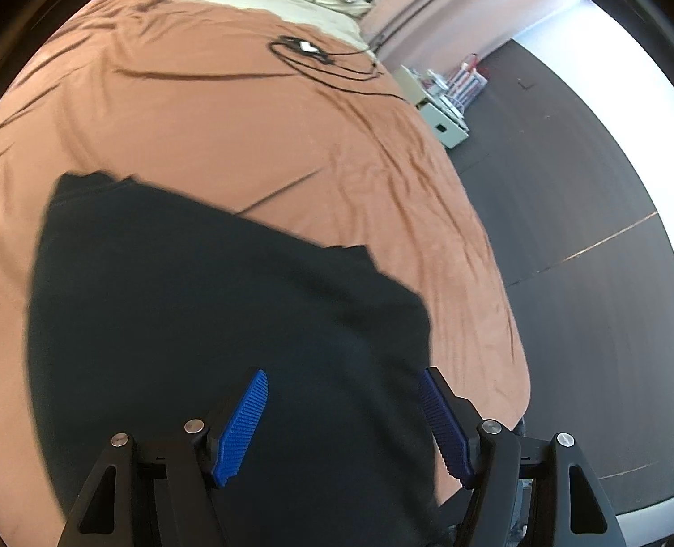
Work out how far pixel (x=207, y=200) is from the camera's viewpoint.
Maybe 20.5 cm.

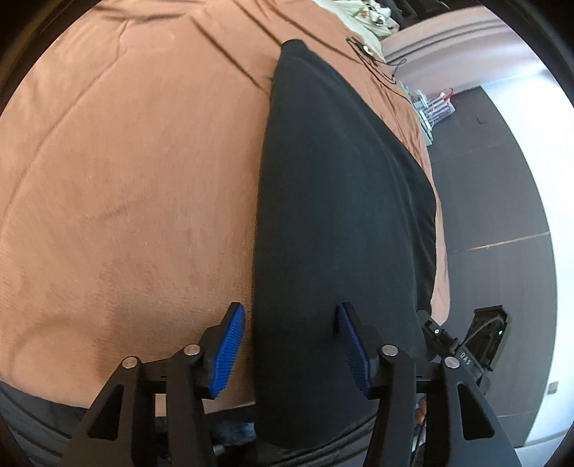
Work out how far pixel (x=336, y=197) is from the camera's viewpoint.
Maybe 14.8 cm.

